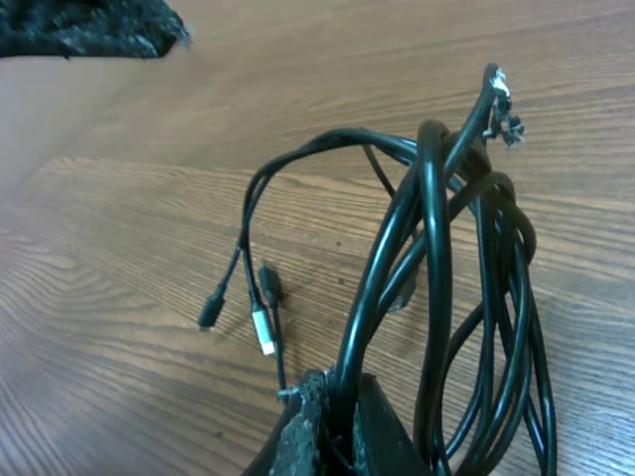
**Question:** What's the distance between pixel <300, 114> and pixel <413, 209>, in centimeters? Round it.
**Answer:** It comes to 43 centimeters.

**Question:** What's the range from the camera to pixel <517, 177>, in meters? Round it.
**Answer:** Roughly 0.28 meters from the viewpoint.

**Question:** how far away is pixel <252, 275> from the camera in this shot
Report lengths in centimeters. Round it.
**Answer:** 33 centimeters or so.

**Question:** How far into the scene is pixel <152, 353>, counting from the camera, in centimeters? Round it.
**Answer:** Around 34 centimeters.

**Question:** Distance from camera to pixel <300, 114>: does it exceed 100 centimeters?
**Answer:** Nope

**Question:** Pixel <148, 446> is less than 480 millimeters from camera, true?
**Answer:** Yep

